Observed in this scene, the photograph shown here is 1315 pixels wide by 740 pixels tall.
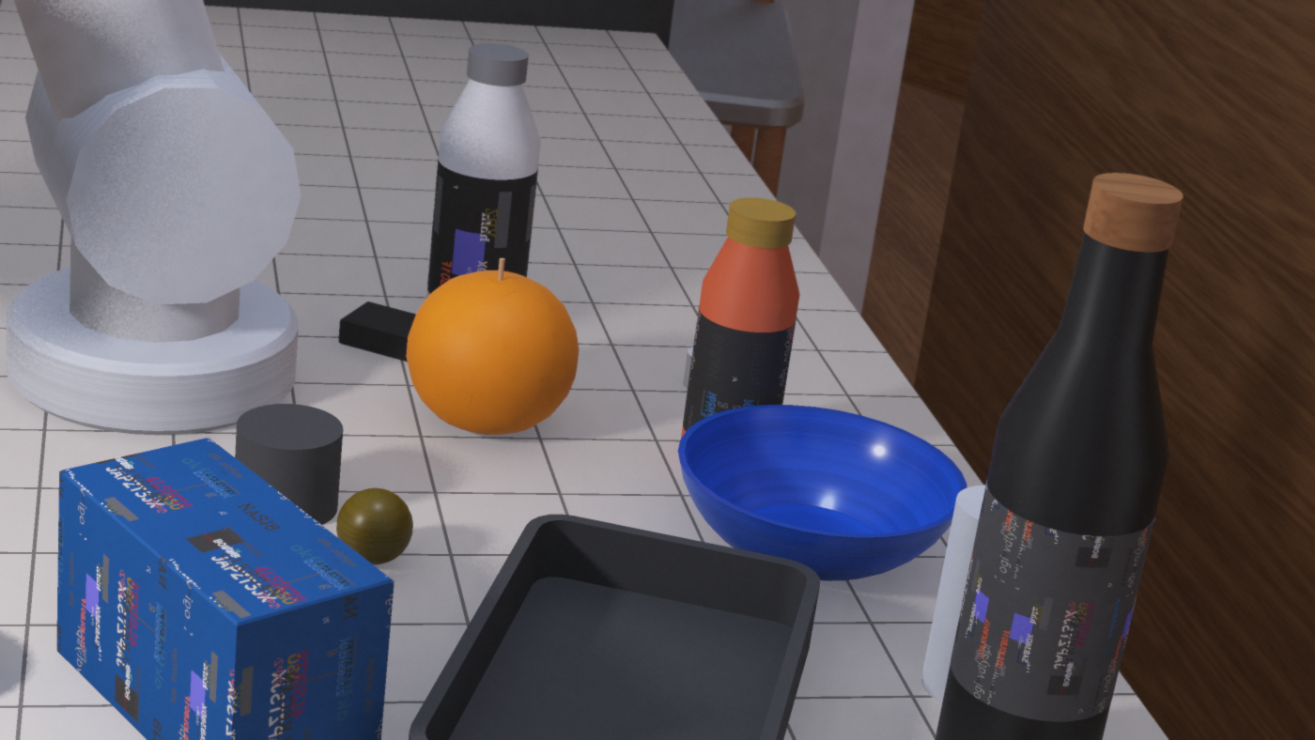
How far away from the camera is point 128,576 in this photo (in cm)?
77.3

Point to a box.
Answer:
(216, 603)

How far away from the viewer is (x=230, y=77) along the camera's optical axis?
3.262ft

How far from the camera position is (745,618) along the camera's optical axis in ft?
2.985

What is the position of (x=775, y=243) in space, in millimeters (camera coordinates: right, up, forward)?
(53, 56, 995)

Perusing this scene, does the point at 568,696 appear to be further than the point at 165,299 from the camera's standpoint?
No

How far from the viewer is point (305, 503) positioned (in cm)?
93.5

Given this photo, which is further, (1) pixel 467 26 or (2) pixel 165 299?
(1) pixel 467 26

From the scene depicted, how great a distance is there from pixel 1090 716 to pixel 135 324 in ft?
1.527

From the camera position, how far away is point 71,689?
2.656 ft

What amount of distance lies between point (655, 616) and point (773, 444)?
0.141 m

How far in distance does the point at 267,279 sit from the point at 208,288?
195mm

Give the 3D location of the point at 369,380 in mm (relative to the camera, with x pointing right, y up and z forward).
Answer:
(-140, -5, 1084)

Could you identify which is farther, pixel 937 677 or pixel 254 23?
pixel 254 23

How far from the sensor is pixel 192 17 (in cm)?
96.7

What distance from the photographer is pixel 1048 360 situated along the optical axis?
0.766 metres

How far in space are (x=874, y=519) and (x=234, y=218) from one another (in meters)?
0.314

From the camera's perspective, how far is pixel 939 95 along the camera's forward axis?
394.5cm
